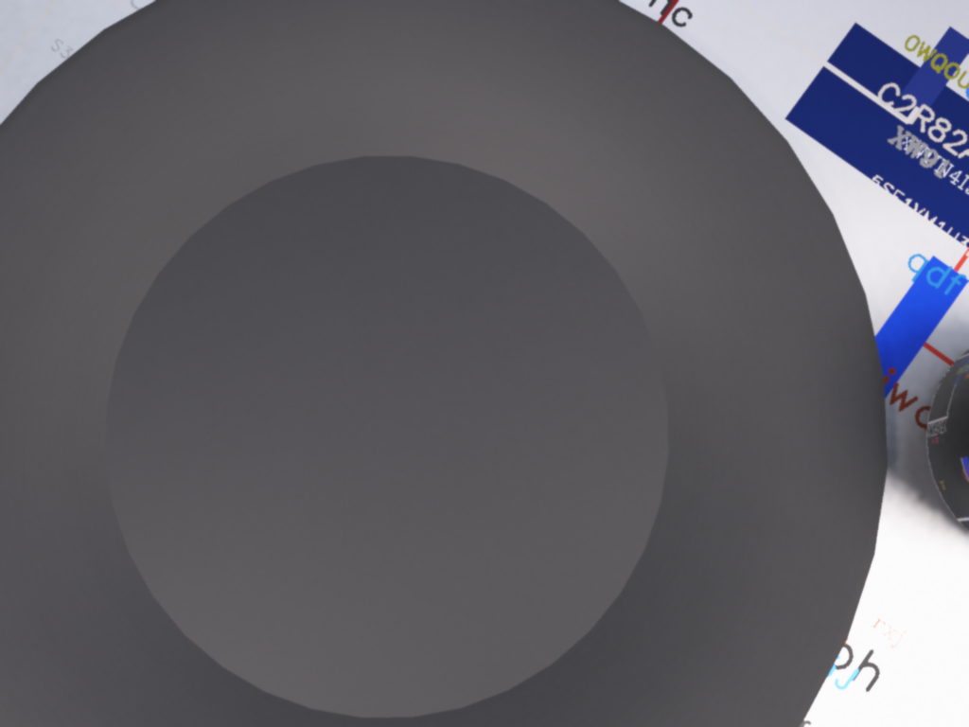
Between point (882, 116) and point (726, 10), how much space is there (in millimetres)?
54

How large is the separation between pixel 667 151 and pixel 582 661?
0.140 metres

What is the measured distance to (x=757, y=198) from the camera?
1.460 feet

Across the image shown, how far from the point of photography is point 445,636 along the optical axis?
44.2 centimetres

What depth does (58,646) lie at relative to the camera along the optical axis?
1.424 feet

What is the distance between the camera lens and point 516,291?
1.487 ft

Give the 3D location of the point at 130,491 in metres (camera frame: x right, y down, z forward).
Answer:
(-0.097, 0.035, 0.447)

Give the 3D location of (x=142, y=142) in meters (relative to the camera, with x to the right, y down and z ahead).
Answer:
(-0.094, -0.061, 0.451)

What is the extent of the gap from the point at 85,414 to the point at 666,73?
18.4 centimetres

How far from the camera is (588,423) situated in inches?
17.67

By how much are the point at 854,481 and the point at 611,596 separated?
0.235 ft

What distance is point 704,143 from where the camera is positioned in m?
0.448

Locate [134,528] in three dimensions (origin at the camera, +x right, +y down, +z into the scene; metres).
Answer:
(-0.095, 0.045, 0.445)

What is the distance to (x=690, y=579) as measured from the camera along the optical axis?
17.29 inches

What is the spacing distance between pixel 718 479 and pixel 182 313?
0.154m

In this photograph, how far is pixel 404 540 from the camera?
445 mm

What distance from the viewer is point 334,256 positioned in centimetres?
45.5

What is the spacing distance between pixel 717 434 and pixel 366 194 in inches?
4.63
